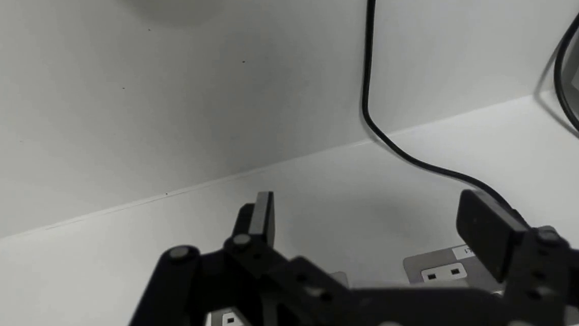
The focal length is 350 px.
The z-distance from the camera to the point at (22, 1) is twenty-nine centimetres.
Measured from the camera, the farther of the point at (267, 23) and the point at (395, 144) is the point at (395, 144).
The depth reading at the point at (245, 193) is forty-five centimetres.
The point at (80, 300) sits forty-two centimetres from the camera.
